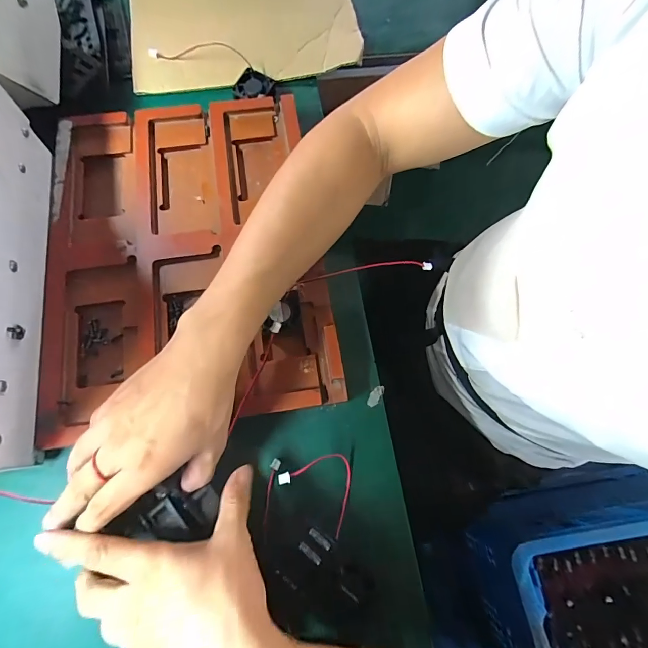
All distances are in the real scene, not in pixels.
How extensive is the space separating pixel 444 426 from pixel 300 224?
395mm

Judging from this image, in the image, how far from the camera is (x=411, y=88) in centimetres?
29.3

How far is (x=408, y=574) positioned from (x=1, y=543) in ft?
1.123

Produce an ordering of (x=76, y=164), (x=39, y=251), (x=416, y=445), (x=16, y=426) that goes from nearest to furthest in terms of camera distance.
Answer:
(x=16, y=426) < (x=39, y=251) < (x=76, y=164) < (x=416, y=445)

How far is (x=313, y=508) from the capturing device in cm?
33.3

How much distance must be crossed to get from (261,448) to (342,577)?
0.122m

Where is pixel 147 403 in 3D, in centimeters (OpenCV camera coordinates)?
(-11.9, 5.3, 25.0)

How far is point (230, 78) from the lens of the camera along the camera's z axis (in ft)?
1.642

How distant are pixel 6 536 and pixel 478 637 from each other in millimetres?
587

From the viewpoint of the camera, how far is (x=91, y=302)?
352 millimetres

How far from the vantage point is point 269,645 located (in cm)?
20.2

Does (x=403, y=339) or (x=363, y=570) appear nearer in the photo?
(x=363, y=570)

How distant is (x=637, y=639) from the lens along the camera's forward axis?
0.668 metres

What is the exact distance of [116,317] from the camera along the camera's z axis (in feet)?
1.158

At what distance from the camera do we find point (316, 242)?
1.007ft

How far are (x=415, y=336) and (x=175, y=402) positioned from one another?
398 millimetres

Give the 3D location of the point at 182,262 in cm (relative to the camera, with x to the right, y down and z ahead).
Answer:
(-14.1, -6.1, 36.4)

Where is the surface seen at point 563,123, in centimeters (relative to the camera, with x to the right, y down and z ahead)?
(15.8, -13.2, 24.7)

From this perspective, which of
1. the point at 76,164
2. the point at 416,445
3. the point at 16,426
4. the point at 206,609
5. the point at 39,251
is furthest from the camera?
the point at 416,445

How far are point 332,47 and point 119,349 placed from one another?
447mm

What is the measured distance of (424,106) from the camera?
0.927 ft

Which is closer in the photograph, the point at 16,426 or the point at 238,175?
the point at 16,426

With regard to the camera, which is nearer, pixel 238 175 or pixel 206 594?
pixel 206 594
